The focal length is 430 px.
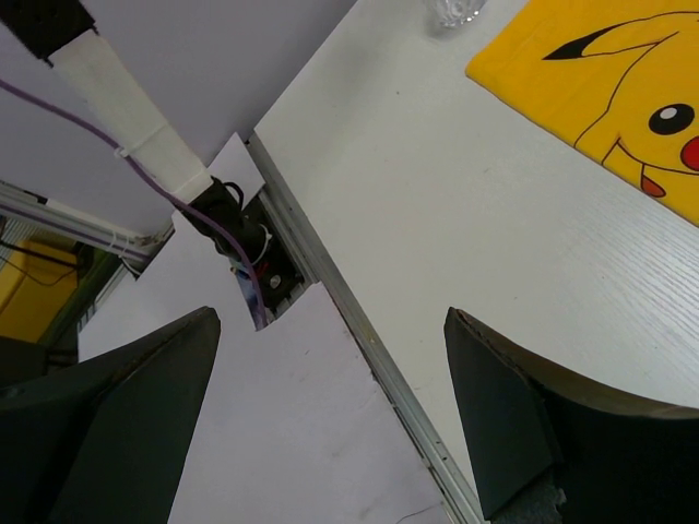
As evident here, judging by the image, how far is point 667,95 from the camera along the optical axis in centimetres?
36.0

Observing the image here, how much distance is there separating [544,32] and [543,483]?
0.516 m

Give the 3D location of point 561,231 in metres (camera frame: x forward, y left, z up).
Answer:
(0.381, -0.190, 0.033)

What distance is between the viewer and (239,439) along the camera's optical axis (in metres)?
0.547

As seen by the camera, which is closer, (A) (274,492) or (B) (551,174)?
(B) (551,174)

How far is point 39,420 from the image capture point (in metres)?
0.063

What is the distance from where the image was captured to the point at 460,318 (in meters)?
0.134

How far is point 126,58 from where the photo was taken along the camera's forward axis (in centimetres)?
67.3

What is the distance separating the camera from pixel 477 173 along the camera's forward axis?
456 millimetres

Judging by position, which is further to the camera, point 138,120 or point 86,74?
point 138,120

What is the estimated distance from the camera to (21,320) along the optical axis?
3142 mm

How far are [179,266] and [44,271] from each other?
3.140 metres

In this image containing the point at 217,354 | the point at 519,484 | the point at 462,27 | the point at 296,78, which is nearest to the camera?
the point at 519,484

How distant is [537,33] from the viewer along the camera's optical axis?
18.29 inches

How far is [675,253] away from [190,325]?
1.163ft

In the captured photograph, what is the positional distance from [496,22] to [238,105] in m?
0.482

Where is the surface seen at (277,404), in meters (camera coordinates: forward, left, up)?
(0.528, 0.089, -0.168)
